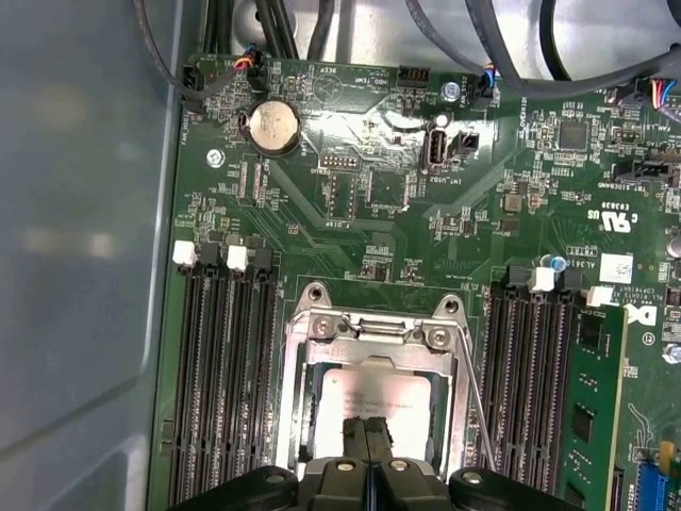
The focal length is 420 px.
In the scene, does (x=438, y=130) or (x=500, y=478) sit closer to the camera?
(x=500, y=478)

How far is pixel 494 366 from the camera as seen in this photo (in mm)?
170

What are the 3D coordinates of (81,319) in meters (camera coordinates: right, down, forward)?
(-0.077, 0.018, 0.126)

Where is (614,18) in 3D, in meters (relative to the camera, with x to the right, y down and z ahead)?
(0.123, -0.107, 0.185)

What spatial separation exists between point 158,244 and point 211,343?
0.149 feet

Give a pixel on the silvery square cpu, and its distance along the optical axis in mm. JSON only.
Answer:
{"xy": [375, 402], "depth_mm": 164}

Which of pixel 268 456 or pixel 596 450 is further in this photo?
pixel 268 456

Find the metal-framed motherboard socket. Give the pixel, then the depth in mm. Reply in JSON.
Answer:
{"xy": [310, 335], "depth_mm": 169}

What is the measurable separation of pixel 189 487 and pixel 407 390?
0.098 metres

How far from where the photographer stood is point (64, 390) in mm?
120

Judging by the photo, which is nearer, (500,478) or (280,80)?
(500,478)

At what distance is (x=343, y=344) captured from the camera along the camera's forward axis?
16.7 centimetres

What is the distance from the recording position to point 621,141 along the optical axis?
17.2 cm

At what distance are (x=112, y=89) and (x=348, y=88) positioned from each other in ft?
0.289

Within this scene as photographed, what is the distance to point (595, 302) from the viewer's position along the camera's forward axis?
0.501 ft

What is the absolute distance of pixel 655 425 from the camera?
17.1cm

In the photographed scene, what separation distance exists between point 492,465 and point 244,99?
181 mm

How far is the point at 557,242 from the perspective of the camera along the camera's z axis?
0.565 ft

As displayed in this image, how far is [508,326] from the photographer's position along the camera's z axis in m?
0.169
